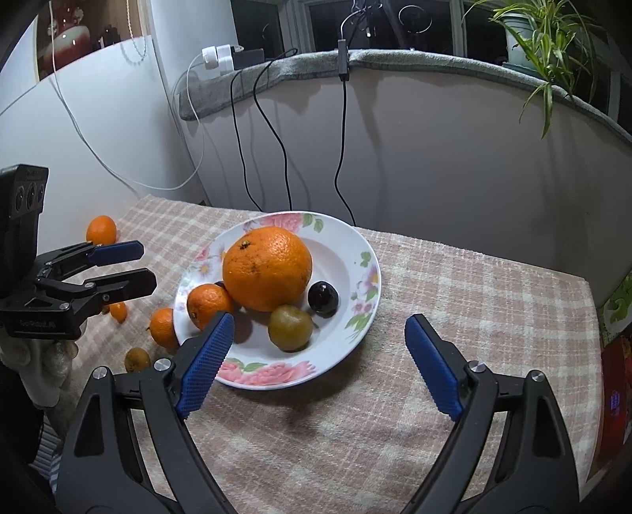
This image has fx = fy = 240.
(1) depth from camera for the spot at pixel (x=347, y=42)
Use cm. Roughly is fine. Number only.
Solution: 25
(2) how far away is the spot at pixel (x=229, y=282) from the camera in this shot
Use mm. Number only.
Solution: 172
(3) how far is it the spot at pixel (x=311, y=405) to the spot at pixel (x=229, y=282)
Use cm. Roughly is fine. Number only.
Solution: 11
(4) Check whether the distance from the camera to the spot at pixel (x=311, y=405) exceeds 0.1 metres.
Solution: Yes
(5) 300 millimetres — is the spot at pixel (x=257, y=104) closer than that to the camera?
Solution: No
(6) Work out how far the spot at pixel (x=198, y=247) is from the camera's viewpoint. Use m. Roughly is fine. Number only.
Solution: 0.29
